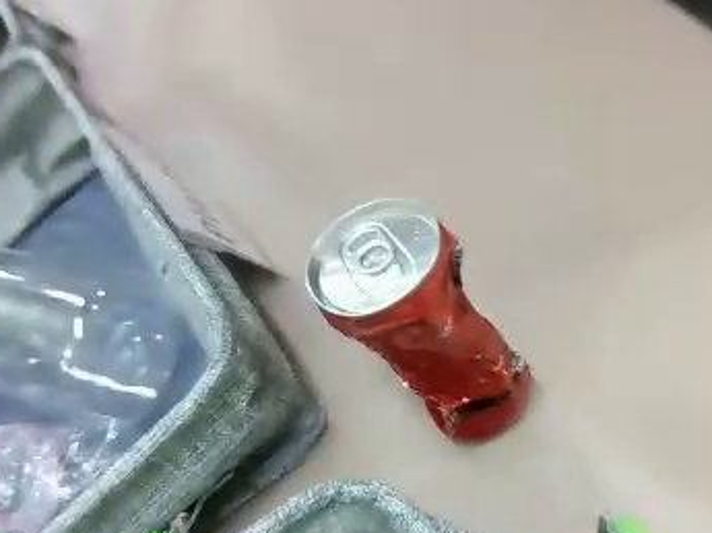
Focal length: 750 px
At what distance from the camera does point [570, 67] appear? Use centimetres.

43.4

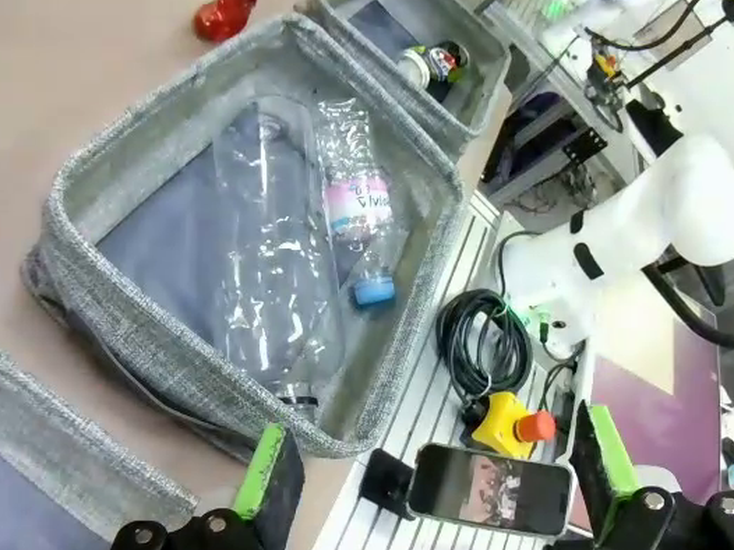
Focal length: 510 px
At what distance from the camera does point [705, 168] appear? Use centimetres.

45.0

